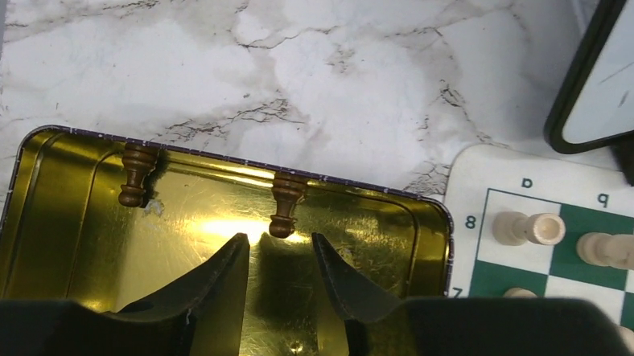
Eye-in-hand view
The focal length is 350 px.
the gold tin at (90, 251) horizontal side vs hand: left
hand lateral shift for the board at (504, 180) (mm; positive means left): -114
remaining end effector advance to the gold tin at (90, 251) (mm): 13
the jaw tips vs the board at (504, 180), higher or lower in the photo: lower
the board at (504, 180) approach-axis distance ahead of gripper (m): 0.038
